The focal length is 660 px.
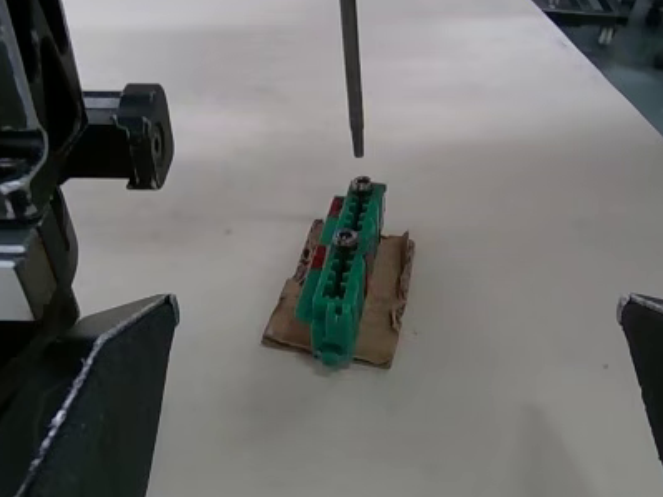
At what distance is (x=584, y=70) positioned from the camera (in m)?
0.24

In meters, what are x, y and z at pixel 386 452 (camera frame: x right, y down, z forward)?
(0.010, 0.038, 0.119)

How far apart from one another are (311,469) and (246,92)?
5.74 inches

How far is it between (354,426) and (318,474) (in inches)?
0.50

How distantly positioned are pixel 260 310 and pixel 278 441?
3.6cm

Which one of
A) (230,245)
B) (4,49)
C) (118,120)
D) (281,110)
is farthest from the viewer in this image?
(281,110)

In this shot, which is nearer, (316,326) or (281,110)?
(316,326)

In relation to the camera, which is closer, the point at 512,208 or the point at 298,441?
the point at 298,441

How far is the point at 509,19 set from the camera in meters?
0.27

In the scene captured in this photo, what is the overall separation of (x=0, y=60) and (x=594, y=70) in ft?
0.72

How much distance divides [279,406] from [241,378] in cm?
1.1

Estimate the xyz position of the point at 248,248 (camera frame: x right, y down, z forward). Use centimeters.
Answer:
(-2.1, 0.0, 16.5)

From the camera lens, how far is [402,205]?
0.580 feet

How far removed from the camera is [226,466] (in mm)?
118

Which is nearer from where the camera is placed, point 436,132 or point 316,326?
point 316,326

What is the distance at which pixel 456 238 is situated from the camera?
0.544ft

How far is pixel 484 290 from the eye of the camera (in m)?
0.15

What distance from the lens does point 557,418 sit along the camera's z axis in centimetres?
12.4

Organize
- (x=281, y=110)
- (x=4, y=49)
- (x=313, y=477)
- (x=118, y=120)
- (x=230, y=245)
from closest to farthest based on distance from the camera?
(x=4, y=49)
(x=118, y=120)
(x=313, y=477)
(x=230, y=245)
(x=281, y=110)

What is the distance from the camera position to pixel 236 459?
11.9 cm

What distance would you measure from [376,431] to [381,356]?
0.02 m

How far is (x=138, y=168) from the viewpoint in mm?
95

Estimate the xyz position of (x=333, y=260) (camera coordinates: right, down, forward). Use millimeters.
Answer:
(1, 3, 139)
